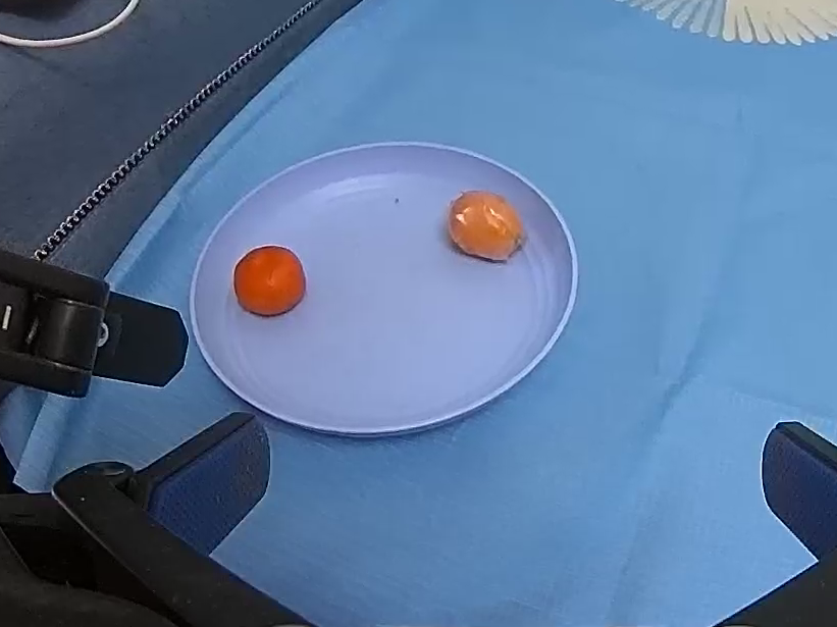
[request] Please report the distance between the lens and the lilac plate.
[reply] The camera sees the lilac plate at a depth of 34.3 centimeters.
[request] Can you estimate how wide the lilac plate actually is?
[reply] The lilac plate measures 19.7 centimeters across.
